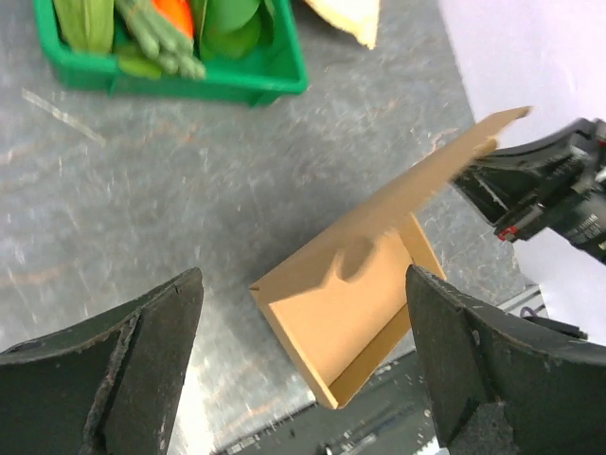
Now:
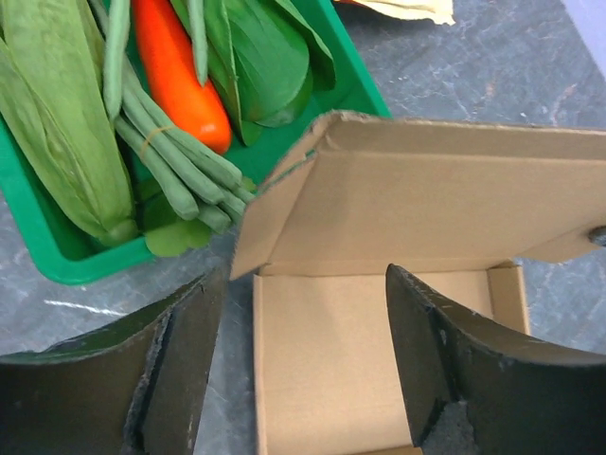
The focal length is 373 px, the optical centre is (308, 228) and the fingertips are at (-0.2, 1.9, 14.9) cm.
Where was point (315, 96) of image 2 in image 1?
[259, 47]
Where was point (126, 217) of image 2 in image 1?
[105, 47]
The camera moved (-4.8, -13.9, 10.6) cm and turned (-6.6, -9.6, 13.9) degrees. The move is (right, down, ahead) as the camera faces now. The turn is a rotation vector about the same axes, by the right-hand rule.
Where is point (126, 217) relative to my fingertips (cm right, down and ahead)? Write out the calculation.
Same point in image 1: (105, 47)
Lens distortion: small
With the camera's turn undone = (105, 47) rotated by (6.6, 9.6, -13.9) degrees = (131, 56)
Parallax in y = 56 - 217 = -161 px
Pixels from centre = 56 - 228 = -172 px
Depth = (focal length * move down - pixels from centre * move ahead) / parallax = (373 * (-13.9) - (-172) * 10.6) / (-161) = (-5184.7 - (-1823.2)) / (-161) = -3361.5 / (-161) = 20.9 cm
Right of the camera = (x - centre x) * depth / focal length = (126 - 308) * 20.9 / 373 = -10.2 cm
Down from the camera = (y - centre y) * depth / focal length = (217 - 228) * 20.9 / 373 = -0.6 cm
From the fingertips = (right, down, depth) - fingertips = (-10.2, -0.6, 20.9) - (-0.2, 1.9, 14.9) = (-10.0, -2.5, 6.0) cm
Between the fingers? no
